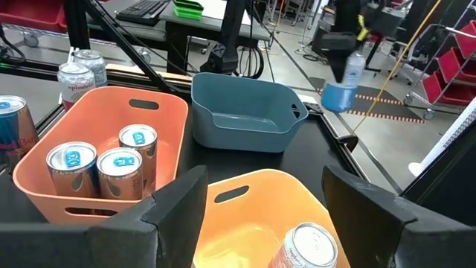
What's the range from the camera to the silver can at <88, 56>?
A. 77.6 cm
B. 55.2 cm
B. 55.2 cm
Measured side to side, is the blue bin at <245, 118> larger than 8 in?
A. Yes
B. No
A. Yes
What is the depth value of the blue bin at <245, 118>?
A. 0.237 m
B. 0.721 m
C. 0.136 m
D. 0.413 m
B. 0.721 m
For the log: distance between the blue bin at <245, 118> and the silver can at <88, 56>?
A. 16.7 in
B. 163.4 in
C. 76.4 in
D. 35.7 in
A. 16.7 in
